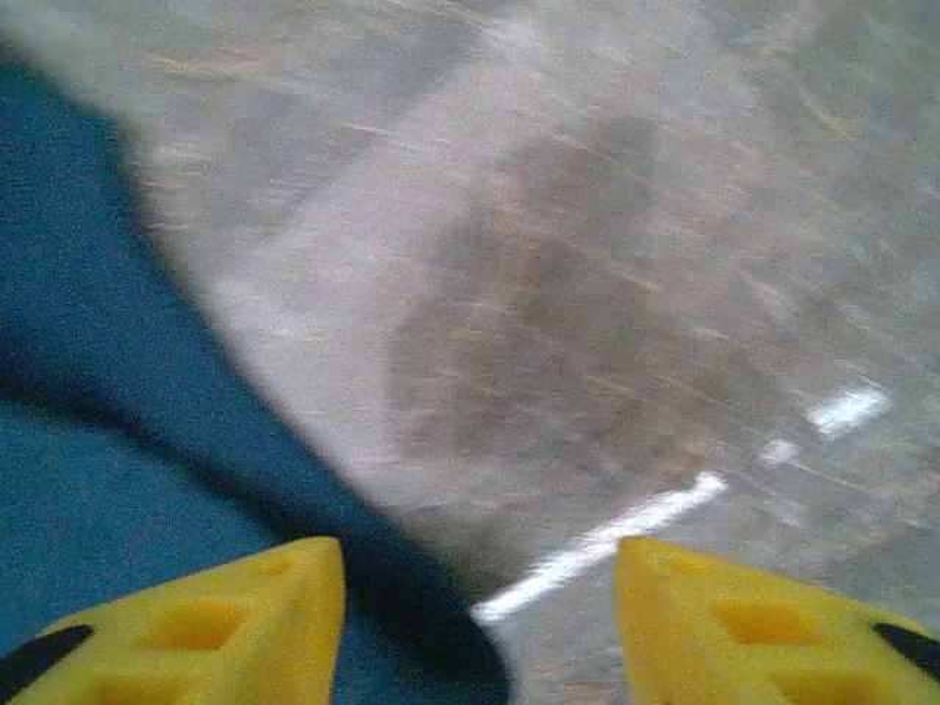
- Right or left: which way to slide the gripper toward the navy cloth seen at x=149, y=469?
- left
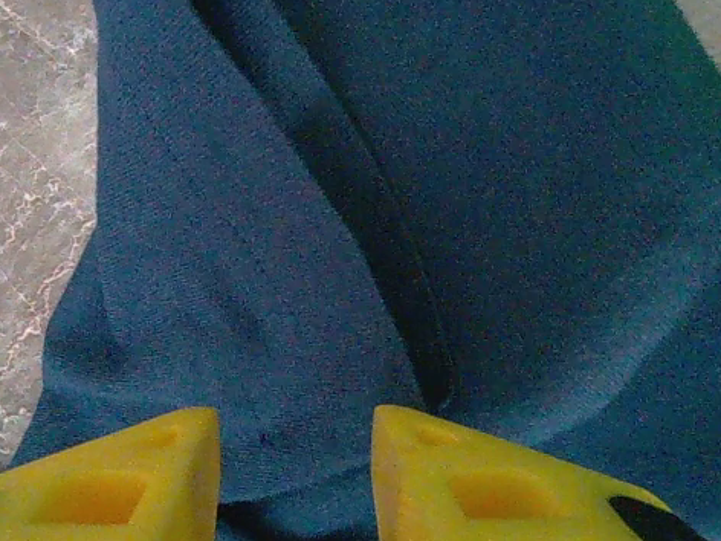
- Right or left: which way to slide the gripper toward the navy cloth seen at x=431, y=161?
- right
